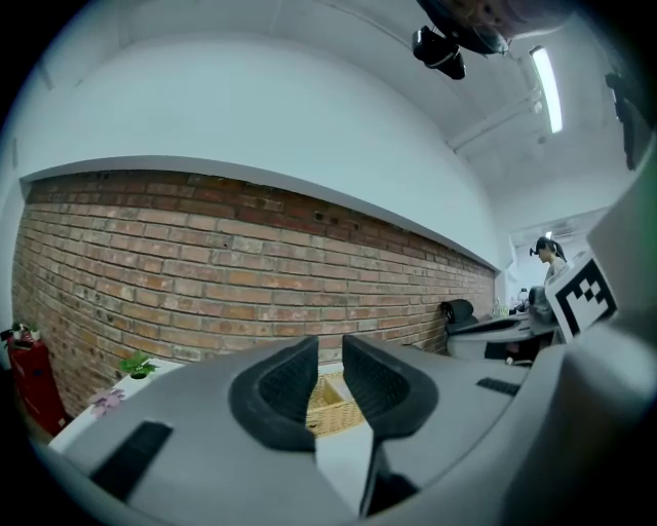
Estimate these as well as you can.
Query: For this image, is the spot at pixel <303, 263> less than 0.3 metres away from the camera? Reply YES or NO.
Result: NO.
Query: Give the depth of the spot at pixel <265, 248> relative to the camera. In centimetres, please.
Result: 54.3 centimetres.
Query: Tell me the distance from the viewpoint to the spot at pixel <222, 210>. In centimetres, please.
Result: 49.2 centimetres.
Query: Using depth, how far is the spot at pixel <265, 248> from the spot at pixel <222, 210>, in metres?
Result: 0.220 metres.
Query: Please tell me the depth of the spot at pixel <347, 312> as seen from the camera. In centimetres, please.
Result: 64.3 centimetres.
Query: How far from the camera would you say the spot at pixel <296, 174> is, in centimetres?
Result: 47.2 centimetres.
